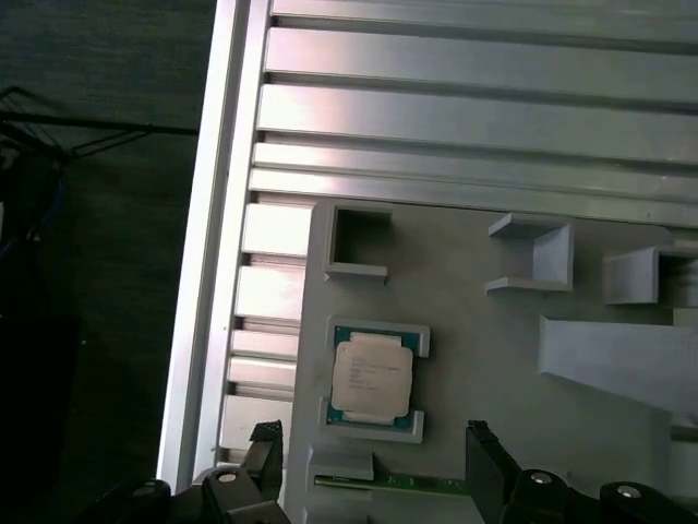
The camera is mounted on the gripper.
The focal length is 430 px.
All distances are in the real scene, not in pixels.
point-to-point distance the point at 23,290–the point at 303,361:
47.6 inches
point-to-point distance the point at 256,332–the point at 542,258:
6.9 inches
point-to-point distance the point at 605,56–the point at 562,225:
5.3 inches
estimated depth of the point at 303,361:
10.1 inches
